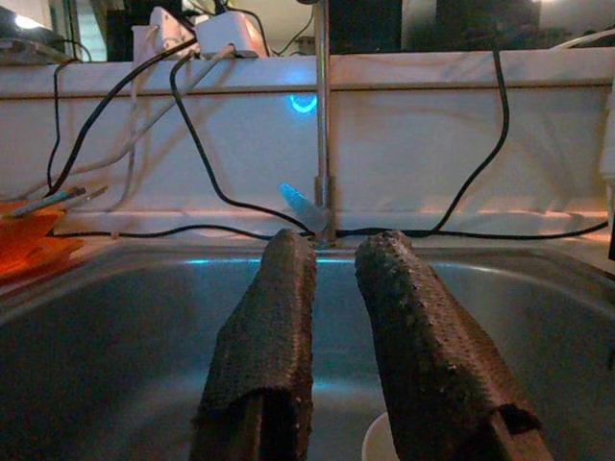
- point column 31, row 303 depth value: 32.0 cm
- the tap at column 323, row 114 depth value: 45.6 cm
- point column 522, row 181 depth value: 50.5 cm
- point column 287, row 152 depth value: 50.9 cm
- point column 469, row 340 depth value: 6.2 cm
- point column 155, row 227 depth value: 54.6 cm
